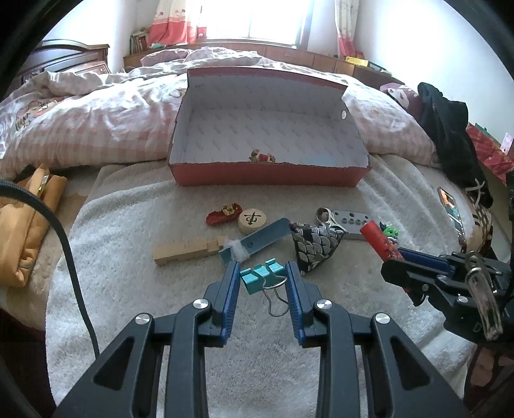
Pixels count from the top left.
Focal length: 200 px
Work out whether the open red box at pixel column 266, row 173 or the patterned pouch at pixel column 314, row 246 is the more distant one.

the open red box

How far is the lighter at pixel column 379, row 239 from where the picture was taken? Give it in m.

approximately 0.134 m

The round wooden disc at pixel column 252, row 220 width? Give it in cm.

approximately 3.2 cm

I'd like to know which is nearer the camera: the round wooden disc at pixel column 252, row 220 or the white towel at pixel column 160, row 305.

the white towel

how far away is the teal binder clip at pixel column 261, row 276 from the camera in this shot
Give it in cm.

approximately 11.2 cm

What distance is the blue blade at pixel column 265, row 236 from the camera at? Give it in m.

approximately 0.195 m

